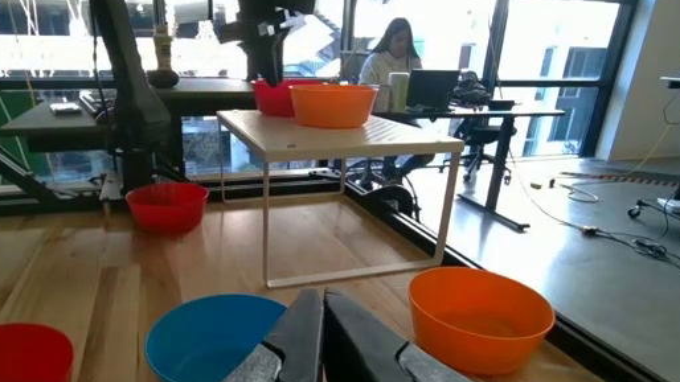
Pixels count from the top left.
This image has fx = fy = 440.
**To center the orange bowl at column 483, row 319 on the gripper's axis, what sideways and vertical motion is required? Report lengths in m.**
Right by 0.177 meters; down by 0.165 meters

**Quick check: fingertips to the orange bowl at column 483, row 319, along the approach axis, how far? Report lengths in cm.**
26.7 centimeters

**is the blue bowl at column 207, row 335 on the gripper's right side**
No

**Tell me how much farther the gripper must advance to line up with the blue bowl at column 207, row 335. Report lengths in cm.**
22.4 centimeters

